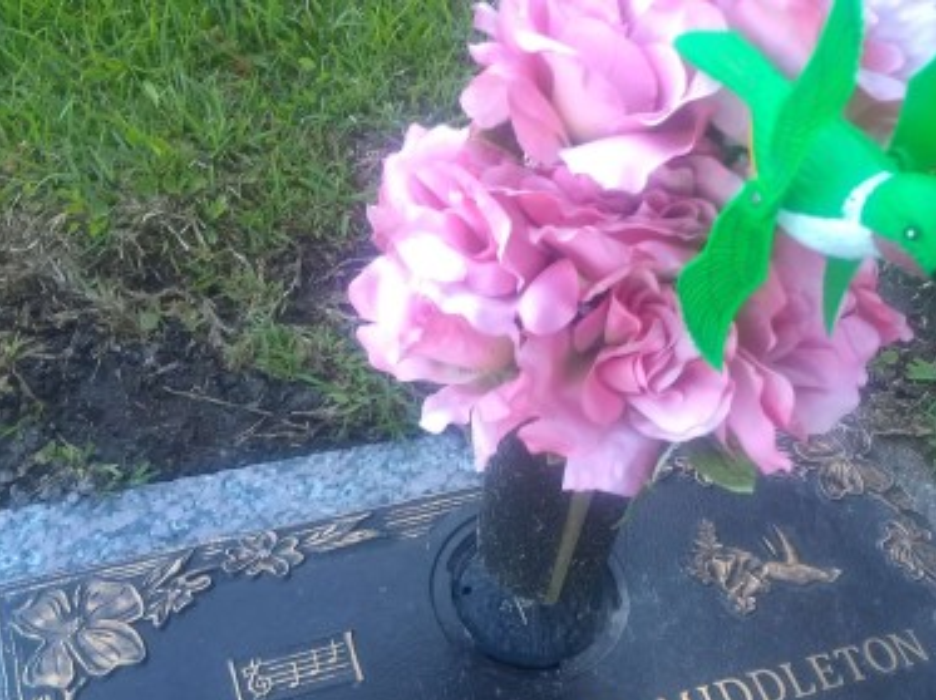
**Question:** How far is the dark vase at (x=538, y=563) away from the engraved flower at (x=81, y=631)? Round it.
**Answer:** It comes to 0.3 meters.

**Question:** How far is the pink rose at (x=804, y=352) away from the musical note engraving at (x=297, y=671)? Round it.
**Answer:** It comes to 0.4 meters.

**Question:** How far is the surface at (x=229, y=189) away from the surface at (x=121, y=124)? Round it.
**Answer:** It comes to 0.1 meters.

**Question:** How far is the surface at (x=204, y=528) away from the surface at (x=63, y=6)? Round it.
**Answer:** It comes to 0.5 meters.

